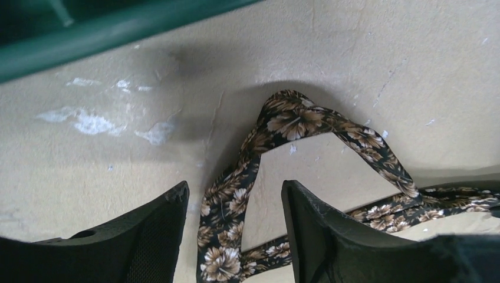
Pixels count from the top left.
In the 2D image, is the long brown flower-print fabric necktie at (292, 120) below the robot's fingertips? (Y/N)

N

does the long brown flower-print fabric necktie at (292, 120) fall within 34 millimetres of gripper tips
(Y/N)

N

